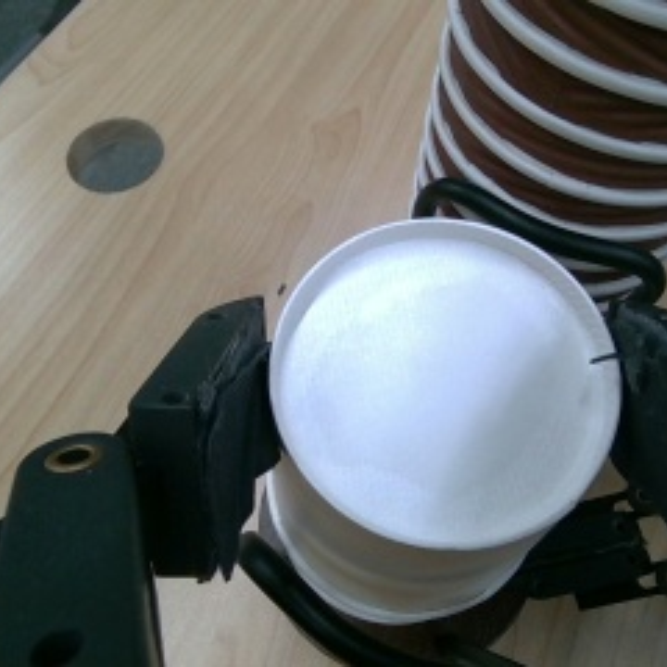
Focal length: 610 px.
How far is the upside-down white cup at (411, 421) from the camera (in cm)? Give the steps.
Physical size ≈ 5.2 cm
Opposite edges: (273, 415), (615, 430)
Size in pixels = √((615 − 273)² + (430 − 415)²) = 342 px
Depth = focal length × physical size ÷ size in pixels = 610 × 5.2 ÷ 342 = 9.3 cm
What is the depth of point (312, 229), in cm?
29.9
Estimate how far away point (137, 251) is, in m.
0.290
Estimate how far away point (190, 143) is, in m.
0.319
